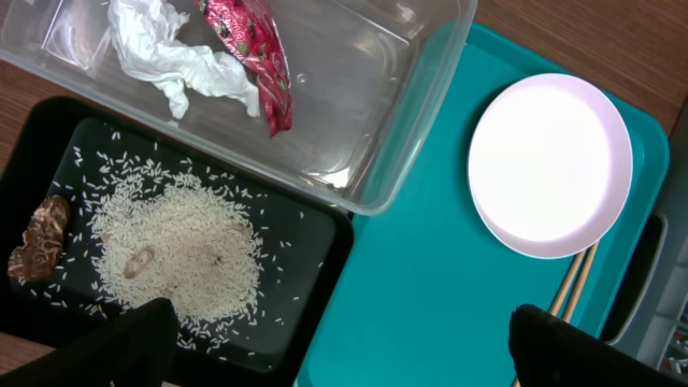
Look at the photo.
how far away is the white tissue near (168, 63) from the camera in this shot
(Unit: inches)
Approx. 10.7 inches.
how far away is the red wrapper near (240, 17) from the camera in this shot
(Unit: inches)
Approx. 11.1 inches.
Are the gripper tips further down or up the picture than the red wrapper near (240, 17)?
Down.
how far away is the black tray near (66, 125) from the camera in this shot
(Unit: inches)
Approx. 11.5 inches.
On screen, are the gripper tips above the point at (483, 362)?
Yes.
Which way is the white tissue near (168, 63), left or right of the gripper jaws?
Left.
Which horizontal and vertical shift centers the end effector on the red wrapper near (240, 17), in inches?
Left: 3.4 inches, up: 3.0 inches.
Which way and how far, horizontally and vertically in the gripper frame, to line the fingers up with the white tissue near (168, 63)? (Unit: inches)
Left: 5.5 inches, up: 1.8 inches.
